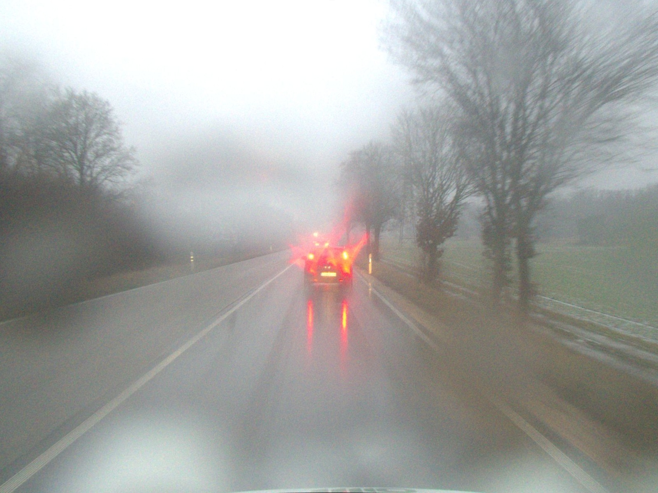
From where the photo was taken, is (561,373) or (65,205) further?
(65,205)

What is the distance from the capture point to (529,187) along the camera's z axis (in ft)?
65.2

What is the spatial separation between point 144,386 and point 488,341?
19.0 feet

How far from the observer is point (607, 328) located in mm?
26285

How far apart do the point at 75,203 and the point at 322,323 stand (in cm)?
1470

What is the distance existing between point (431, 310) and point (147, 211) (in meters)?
60.1

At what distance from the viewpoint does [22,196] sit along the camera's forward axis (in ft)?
80.7

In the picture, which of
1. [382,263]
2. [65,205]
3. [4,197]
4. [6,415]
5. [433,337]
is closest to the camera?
[6,415]

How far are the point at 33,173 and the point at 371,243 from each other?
16.1m

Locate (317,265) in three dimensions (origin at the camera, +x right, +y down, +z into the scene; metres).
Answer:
(-0.36, 0.58, 21.40)

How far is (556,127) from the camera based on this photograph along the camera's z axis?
1731cm

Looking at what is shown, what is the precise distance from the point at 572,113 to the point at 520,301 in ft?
18.4

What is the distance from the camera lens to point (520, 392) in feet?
23.9

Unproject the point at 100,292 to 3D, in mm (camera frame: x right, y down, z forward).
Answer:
(-6418, 1246, 18707)

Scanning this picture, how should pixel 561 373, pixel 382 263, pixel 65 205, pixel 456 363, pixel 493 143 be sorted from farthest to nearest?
pixel 382 263 > pixel 65 205 > pixel 493 143 > pixel 456 363 > pixel 561 373

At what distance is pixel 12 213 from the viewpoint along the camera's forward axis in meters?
24.8

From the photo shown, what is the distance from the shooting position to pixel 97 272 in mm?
30732

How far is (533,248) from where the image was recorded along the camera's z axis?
20.1m

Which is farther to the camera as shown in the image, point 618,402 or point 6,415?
point 618,402

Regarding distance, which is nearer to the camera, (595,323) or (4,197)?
(4,197)

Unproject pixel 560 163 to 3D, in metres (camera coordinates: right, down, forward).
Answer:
(6.81, -2.34, 19.53)

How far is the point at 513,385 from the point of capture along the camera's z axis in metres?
7.49

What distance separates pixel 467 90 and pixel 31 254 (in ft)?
51.1
